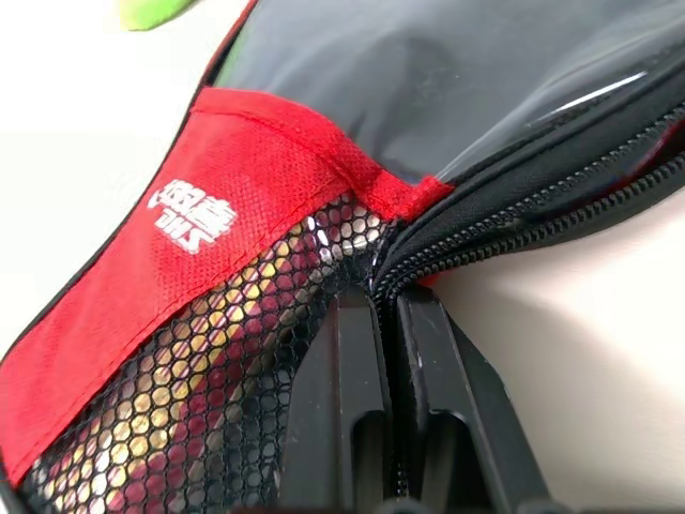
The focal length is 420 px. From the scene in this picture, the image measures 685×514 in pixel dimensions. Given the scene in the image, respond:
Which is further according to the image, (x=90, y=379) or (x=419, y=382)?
(x=90, y=379)

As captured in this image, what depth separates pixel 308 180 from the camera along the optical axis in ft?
0.337

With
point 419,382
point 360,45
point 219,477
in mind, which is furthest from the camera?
point 360,45

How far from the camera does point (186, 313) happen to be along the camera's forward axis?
0.102 metres

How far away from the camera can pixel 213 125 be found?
123mm

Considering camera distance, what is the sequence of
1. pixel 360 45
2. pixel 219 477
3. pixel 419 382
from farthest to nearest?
pixel 360 45 > pixel 219 477 > pixel 419 382

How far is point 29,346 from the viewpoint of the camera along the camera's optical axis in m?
0.124

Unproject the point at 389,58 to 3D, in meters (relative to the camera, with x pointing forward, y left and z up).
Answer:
(0.117, -0.015, 0.056)

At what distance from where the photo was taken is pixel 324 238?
10.0 cm

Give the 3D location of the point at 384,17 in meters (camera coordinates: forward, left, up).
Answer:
(0.122, -0.014, 0.070)

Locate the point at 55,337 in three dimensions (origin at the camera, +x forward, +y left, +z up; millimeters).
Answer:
(120, 81, -23)

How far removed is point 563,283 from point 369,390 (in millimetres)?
58

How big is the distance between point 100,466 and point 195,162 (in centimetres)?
7.9

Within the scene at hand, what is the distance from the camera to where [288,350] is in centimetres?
9.6

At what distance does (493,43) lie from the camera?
0.365 ft

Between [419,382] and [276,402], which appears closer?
[419,382]

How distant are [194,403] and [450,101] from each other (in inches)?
3.82

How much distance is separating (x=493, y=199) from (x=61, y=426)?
0.379 feet

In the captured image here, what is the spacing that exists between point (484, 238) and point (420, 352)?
28 millimetres

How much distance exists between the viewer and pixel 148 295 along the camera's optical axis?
106 millimetres

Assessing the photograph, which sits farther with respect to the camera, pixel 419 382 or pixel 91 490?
pixel 91 490

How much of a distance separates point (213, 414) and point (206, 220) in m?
0.047

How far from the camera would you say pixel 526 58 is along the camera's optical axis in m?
0.106
